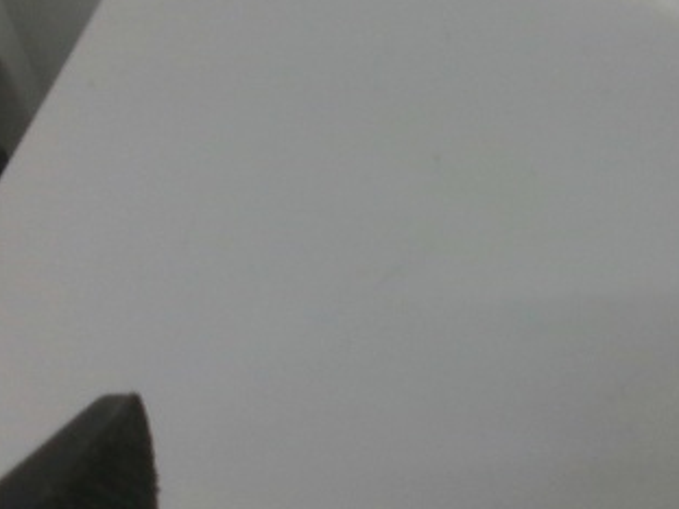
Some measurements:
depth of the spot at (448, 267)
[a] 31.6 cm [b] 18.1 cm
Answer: a
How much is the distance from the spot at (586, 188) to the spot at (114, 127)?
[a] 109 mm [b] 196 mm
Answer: b
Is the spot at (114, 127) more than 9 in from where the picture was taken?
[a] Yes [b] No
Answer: a
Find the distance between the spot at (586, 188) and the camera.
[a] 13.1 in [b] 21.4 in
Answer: a
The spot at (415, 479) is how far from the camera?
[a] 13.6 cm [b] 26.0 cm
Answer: b
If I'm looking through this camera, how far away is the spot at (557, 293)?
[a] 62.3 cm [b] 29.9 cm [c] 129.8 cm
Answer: b
